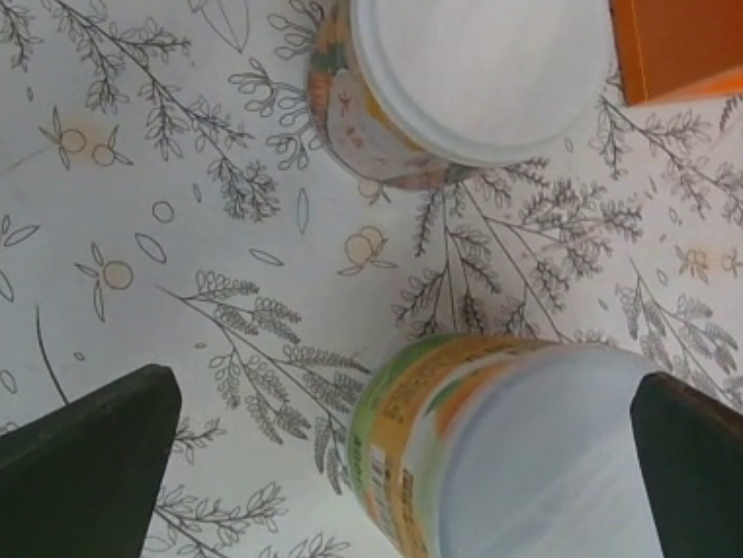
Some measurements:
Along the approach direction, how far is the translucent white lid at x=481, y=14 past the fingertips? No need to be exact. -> 8 cm
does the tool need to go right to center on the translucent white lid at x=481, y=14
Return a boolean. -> true
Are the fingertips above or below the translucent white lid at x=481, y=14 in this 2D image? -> below
